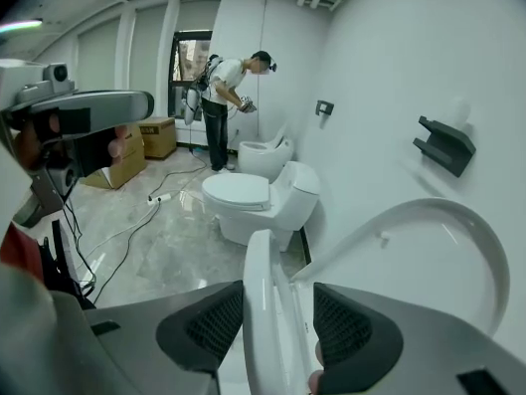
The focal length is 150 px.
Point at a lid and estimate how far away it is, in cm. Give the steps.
Position in the image: (232, 189)
Opposite edges: (203, 189), (268, 189)
Size in pixels = 268 - 203 = 65 px
Real size ≈ 41.3 cm
Distance = focal length * real size / size in pixels = 150 * 41.3 / 65 = 95.3 cm
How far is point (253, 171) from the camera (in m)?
1.687
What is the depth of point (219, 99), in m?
1.272
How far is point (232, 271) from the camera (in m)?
0.949
